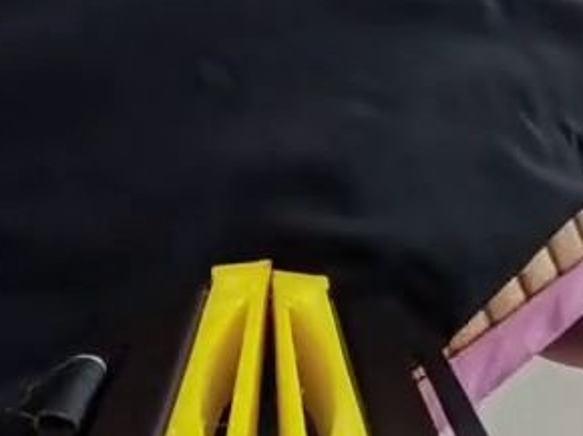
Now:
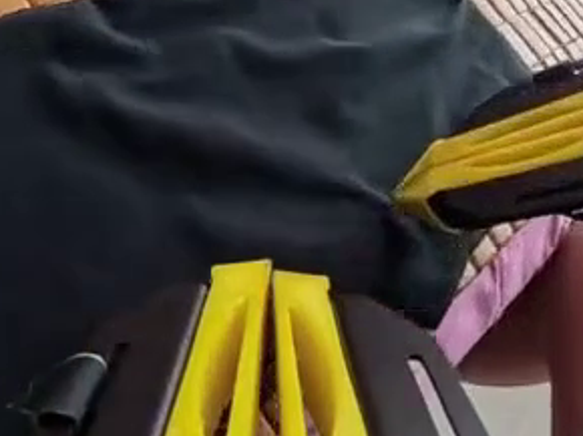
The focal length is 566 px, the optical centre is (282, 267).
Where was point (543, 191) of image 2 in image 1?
moved
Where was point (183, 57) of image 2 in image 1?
out of view
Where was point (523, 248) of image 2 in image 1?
out of view
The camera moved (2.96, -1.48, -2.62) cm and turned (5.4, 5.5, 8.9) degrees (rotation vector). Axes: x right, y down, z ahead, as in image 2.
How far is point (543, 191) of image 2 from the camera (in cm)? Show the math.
Match in image 1: it moved, so can't triangulate
Depth ≈ 16.8 cm
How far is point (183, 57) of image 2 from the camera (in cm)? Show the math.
Match in image 1: out of view, so can't triangulate
Depth ≈ 24.5 cm
